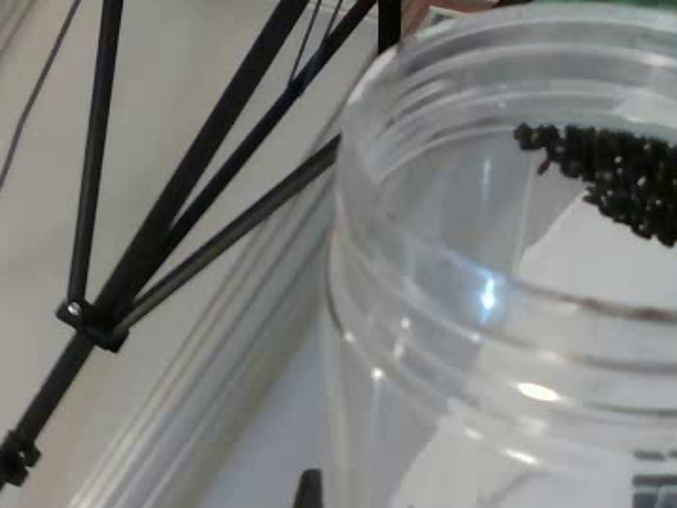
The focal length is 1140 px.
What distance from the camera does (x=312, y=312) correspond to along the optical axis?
1203 mm

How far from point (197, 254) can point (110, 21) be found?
0.198 m

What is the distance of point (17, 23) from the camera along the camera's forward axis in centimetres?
283.2

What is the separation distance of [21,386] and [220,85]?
592 millimetres

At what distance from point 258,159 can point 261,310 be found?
290mm

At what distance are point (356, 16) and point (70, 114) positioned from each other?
1232 millimetres

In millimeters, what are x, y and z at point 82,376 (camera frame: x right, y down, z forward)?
(-344, 165, 1518)

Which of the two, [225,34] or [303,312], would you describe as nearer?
[303,312]

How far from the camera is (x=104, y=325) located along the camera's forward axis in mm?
939

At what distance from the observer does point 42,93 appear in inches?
95.93

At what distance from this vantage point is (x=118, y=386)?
4.663 feet

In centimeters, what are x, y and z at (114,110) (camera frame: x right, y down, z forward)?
(-39.3, -25.3, 201.2)

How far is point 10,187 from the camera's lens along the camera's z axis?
7.675ft

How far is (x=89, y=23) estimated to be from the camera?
7.799 feet

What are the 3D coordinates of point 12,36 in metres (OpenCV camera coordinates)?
(-0.802, -0.535, 2.827)

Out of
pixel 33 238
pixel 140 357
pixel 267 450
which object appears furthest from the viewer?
pixel 33 238

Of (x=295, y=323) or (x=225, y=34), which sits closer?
(x=295, y=323)

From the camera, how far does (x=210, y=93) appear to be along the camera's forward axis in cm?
173.9

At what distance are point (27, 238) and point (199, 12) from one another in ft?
1.832

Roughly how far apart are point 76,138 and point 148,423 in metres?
1.094

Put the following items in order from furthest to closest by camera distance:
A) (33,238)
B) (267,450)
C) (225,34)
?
(33,238) > (225,34) > (267,450)

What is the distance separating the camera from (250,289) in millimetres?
1186
